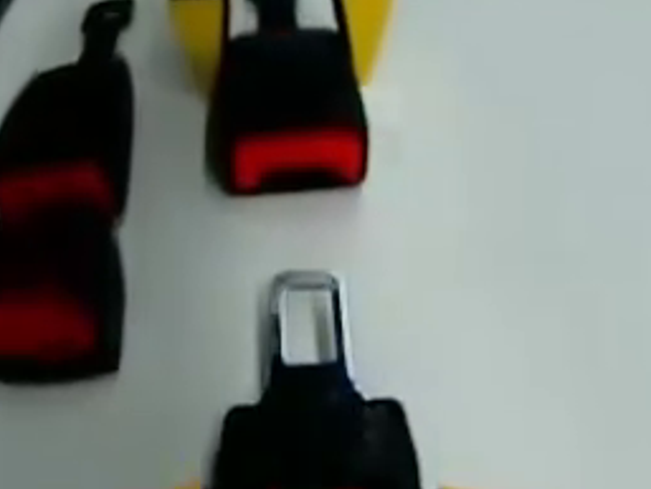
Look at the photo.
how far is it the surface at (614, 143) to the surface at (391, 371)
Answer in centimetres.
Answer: 15.4
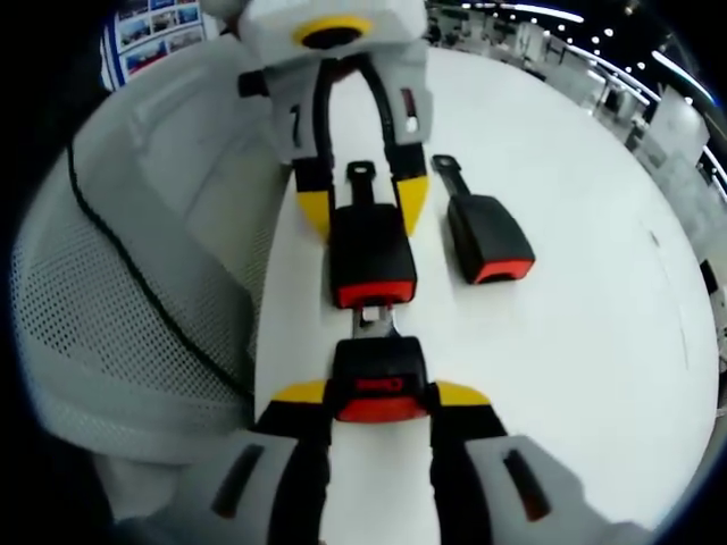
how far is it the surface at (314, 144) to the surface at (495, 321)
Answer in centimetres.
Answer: 16.4
